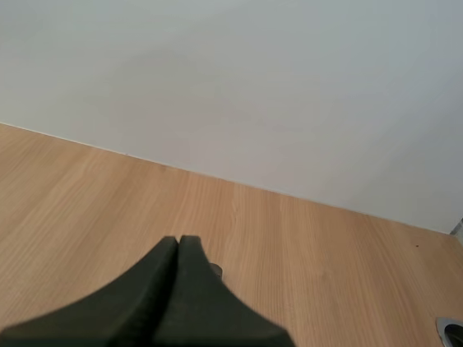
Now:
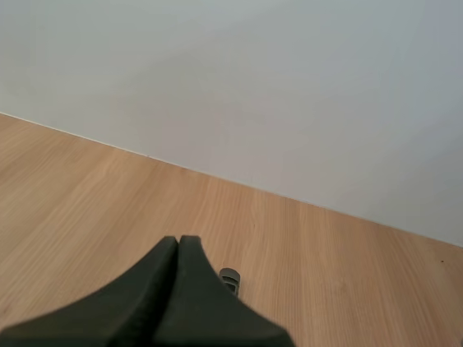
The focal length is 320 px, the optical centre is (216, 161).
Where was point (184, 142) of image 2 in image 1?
[163, 139]
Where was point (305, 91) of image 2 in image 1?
[281, 84]
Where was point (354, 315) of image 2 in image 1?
[334, 302]
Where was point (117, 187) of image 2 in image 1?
[95, 186]
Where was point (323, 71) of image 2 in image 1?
[298, 63]
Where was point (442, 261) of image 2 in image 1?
[417, 246]
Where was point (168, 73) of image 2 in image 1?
[143, 69]
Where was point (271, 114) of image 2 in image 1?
[248, 108]
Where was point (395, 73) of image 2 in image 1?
[367, 64]
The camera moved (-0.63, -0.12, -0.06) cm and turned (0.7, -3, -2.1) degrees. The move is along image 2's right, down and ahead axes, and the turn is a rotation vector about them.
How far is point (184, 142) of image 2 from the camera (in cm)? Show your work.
Match in image 1: (163, 139)
Lens distortion: small
With the camera's turn undone = (163, 139) rotated by (-0.7, 3, 2.1) degrees = (181, 141)
Shift in x = 181 - 184 = -3 px, too small to triangulate
Estimated depth ~ 56.0 cm
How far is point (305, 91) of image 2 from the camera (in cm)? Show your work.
Match in image 1: (281, 84)
Lens distortion: small
With the camera's turn undone = (281, 84) rotated by (-0.7, 3, 2.1) degrees = (301, 90)
Shift in x = 301 - 305 = -4 px, too small to triangulate
Estimated depth ~ 47.3 cm
